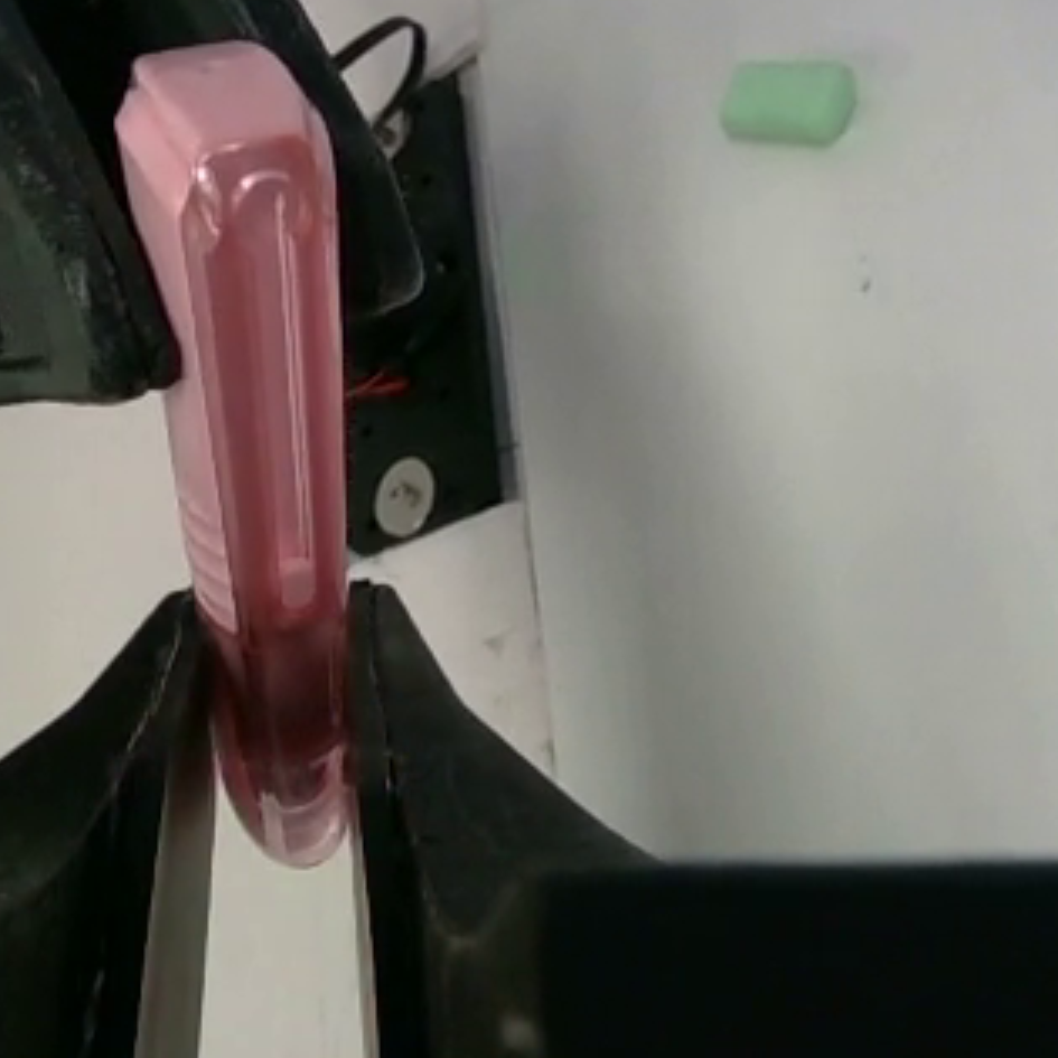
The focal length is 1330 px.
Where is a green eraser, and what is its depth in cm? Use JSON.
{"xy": [780, 102], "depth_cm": 41.2}
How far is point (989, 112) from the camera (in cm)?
37.4
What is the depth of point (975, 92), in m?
0.38
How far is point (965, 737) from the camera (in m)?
0.33
